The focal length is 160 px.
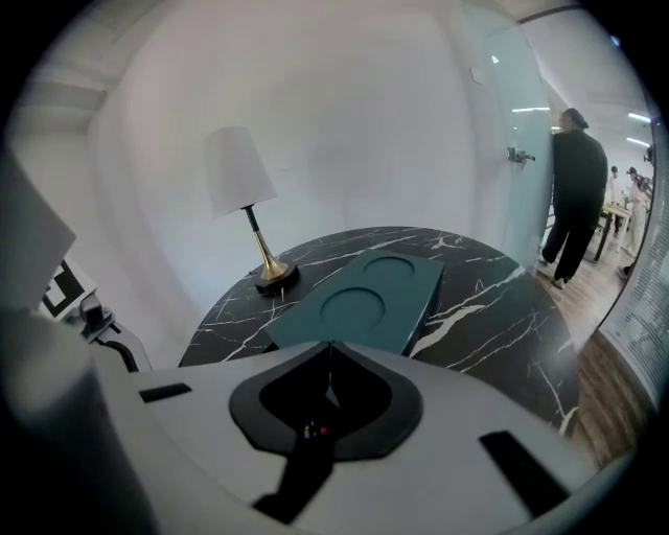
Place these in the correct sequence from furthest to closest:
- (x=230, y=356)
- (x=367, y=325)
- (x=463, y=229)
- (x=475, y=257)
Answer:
(x=463, y=229)
(x=475, y=257)
(x=230, y=356)
(x=367, y=325)

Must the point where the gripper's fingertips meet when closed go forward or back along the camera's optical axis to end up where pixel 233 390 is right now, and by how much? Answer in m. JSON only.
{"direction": "back", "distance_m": 0.066}

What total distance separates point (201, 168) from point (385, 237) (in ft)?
2.505

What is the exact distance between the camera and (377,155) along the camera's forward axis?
0.529 m

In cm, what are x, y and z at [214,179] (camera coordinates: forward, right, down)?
(25.3, -24.4, -17.7)

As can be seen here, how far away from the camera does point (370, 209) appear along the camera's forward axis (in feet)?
2.055

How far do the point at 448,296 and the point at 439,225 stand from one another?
1.952 ft

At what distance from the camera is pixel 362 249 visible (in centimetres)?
48.1

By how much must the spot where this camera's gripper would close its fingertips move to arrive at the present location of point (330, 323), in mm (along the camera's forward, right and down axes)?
(69, 3, 13)

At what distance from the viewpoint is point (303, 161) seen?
0.517 m

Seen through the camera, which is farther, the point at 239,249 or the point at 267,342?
the point at 239,249

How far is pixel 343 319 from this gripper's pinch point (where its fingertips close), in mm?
74

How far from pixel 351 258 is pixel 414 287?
0.260 meters

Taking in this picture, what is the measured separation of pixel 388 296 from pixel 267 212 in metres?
0.575

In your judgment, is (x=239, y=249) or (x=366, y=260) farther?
(x=239, y=249)

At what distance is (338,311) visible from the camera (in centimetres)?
18.9

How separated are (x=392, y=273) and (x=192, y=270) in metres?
0.889

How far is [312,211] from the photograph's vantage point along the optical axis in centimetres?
60.7

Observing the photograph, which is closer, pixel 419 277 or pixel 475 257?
pixel 419 277

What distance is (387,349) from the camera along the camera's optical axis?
5.17 inches

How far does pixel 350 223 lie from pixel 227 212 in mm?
472

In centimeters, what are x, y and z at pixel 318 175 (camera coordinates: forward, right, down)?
(54.6, -6.0, -34.3)

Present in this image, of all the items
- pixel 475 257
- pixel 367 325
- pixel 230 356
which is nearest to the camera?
pixel 367 325

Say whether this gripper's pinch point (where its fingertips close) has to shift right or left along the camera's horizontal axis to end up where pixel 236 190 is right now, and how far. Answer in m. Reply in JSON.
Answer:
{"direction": "left", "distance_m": 0.183}

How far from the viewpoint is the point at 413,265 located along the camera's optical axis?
23.1cm

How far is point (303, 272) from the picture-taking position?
43.7 centimetres

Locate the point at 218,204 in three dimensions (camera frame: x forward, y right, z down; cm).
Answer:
(26.8, -23.4, -12.5)
